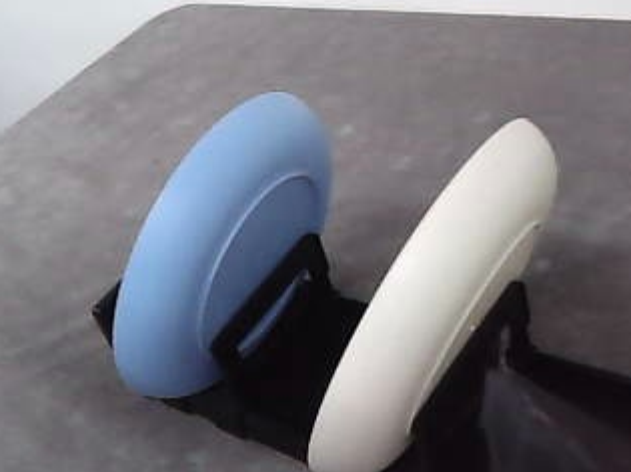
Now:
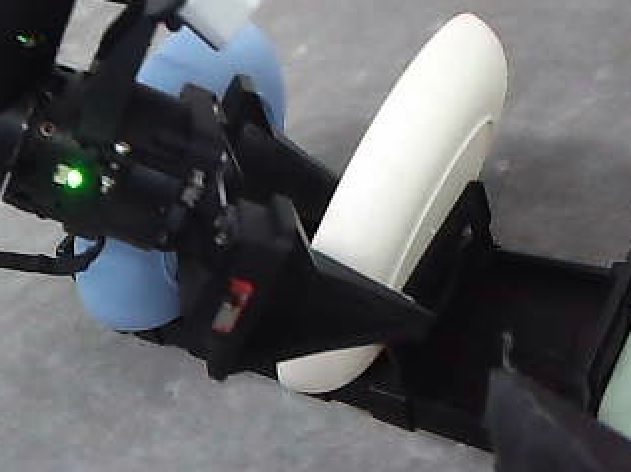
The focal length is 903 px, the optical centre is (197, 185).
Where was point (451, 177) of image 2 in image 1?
[495, 279]
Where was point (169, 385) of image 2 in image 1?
[191, 455]
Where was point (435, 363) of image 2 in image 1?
[464, 460]
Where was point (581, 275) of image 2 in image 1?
[618, 385]
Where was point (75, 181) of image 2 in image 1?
moved
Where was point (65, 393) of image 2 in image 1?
[87, 453]
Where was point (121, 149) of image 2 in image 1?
moved
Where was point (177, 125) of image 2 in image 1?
moved
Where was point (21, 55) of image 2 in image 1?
moved
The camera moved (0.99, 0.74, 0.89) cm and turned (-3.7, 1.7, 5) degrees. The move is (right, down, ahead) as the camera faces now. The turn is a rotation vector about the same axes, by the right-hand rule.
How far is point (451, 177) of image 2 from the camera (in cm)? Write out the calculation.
Same point in image 1: (495, 279)
Lens distortion: small
Without the rotation = (495, 279) rotated by (3.7, -1.7, -5) degrees = (469, 195)
Shift in x = 469 - 451 = 18 px
Pixels from centre = 469 - 197 = 272 px
Depth = (focal length × move right - pixels from centre × move ahead) / shift = (903 × 0.99 - 272 × 0.89) / 18 = (893.97 - 242.08) / 18 = 651.89 / 18 = 36.2 cm
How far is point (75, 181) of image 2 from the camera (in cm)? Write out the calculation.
Same point in image 1: it moved, so can't triangulate
Depth by eye ≈ 31.9 cm
